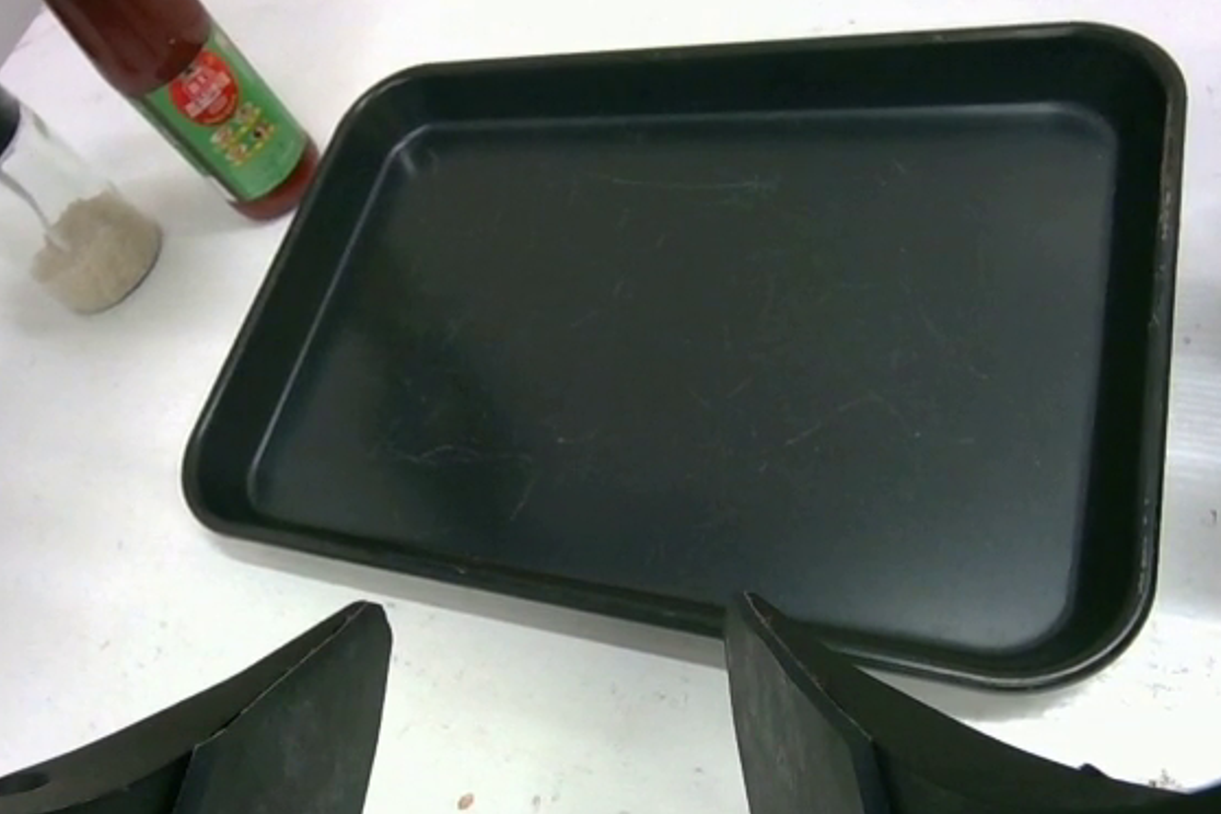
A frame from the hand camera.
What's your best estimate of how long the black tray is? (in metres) 0.338
